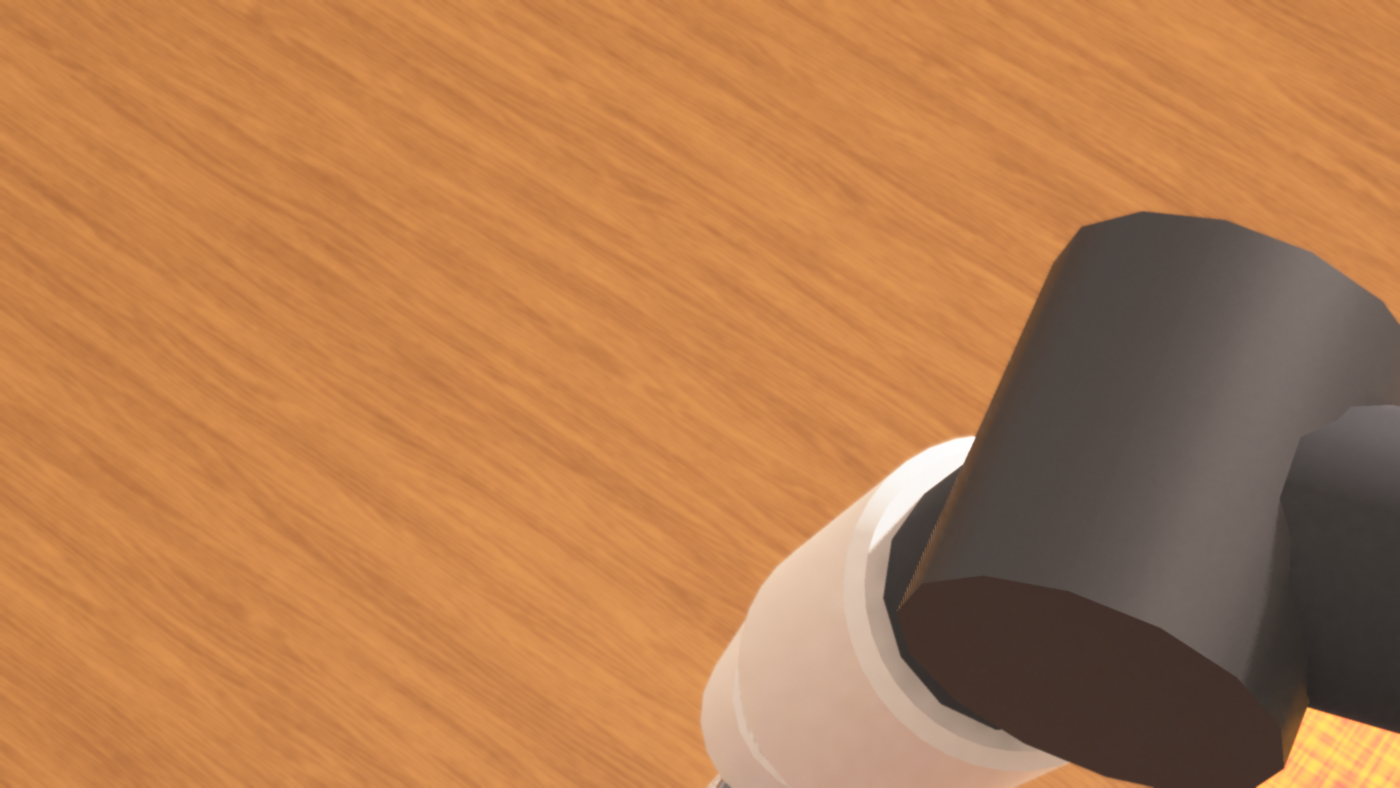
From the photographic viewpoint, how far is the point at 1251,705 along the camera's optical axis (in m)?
0.463

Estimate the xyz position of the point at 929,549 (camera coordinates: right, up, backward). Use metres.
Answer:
(0.036, -0.024, -0.487)

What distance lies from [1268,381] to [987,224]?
5.080ft

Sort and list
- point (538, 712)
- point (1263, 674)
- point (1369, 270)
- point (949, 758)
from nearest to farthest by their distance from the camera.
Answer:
point (1263, 674)
point (949, 758)
point (538, 712)
point (1369, 270)

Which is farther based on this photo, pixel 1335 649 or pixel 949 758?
pixel 949 758

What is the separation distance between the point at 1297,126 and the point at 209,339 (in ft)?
2.370

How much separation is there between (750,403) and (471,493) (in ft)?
0.604

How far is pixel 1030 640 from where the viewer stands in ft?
1.563

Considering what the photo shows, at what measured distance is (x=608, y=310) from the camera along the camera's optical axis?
198.5cm

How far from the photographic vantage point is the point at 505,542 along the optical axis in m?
1.909

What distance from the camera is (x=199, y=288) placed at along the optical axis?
199.1cm

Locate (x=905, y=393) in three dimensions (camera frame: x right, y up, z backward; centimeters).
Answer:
(12.9, 0.0, -195.8)

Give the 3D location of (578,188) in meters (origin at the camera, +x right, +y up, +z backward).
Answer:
(-0.079, 0.134, -2.026)

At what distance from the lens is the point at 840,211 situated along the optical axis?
2019 millimetres

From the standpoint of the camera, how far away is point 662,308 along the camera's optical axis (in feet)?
6.514

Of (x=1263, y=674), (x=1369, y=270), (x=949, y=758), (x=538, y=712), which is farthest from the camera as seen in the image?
(x=1369, y=270)

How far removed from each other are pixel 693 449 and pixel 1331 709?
146.0 centimetres

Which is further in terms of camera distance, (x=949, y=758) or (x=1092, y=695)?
(x=949, y=758)

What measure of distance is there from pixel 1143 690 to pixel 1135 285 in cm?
6.3

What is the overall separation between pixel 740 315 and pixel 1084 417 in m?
1.511

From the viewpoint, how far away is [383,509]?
1.919 meters

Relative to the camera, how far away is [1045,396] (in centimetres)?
48.1

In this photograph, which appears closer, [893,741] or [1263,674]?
[1263,674]
